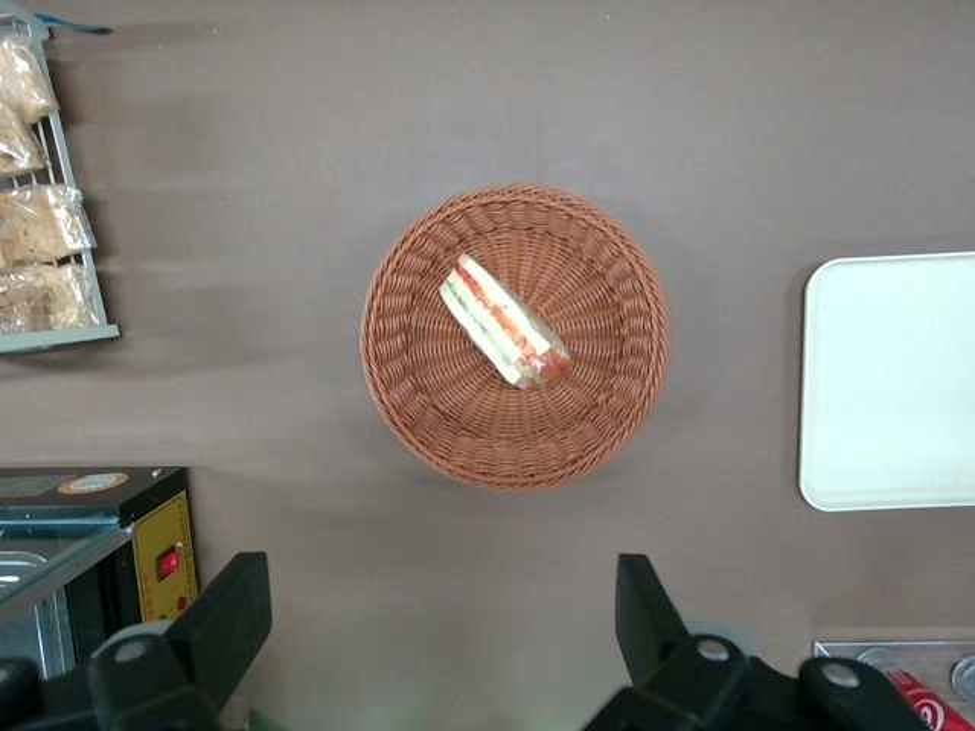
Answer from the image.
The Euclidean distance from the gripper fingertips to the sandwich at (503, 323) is 35.9 centimetres.
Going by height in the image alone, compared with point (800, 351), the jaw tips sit lower.
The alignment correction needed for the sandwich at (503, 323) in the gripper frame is 2.4 centimetres to the right and 3.7 centimetres up.
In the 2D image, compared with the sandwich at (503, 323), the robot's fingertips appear lower.
